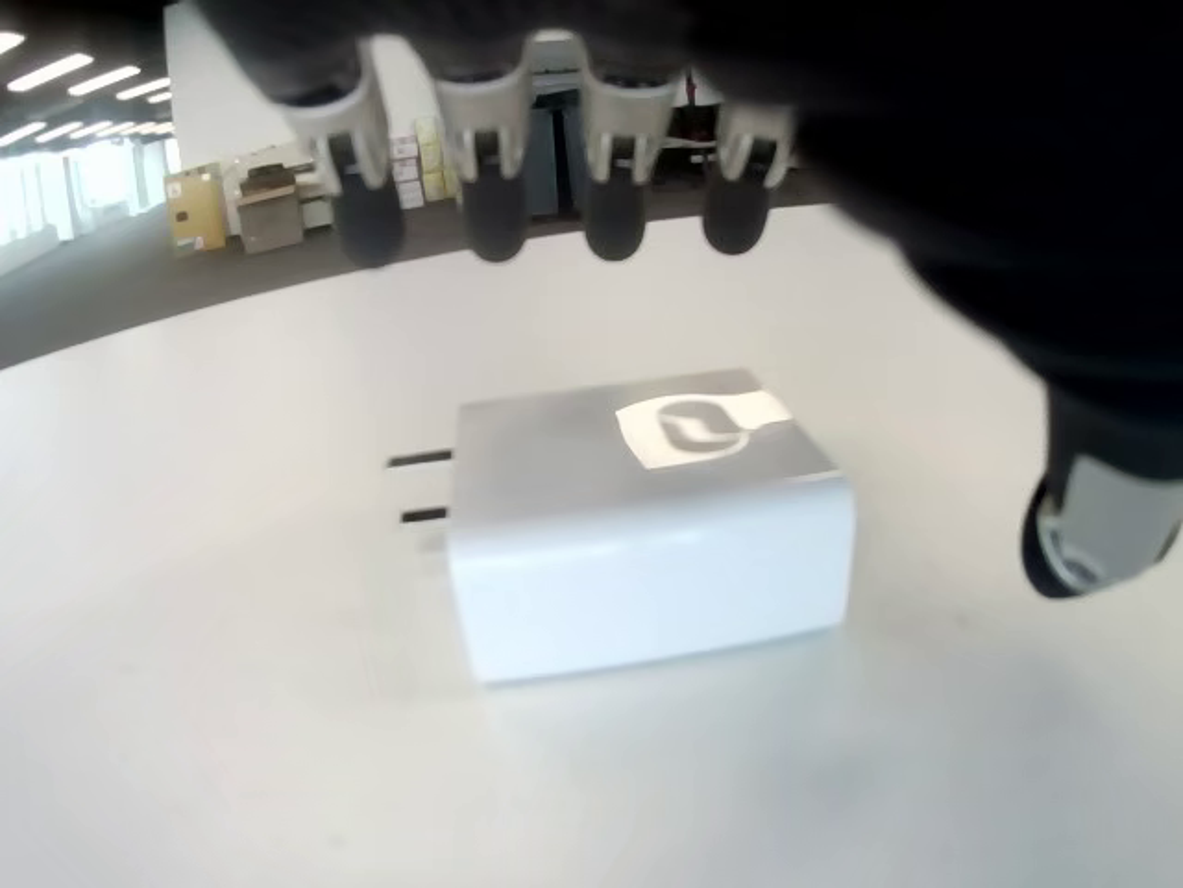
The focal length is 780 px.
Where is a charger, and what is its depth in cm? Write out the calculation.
Pixel: (649, 526)
Opposite edges: (448, 548), (851, 493)
Span in pixels = sqrt((851 - 448)**2 + (548 - 493)**2) = 407 px
True span ~ 6.4 cm
Depth = focal length * true span / span in pixels = 780 * 6.4 / 407 = 12.3 cm
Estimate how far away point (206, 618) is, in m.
0.150
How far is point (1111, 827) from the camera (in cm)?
7.7
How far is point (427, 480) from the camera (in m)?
0.198
